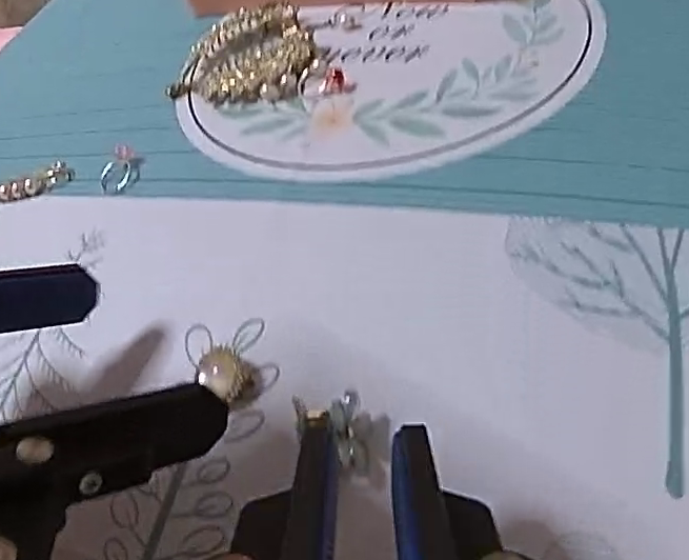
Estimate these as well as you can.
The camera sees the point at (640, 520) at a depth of 134 mm.
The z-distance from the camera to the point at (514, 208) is 202 mm.
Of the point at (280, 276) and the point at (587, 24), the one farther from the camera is the point at (587, 24).
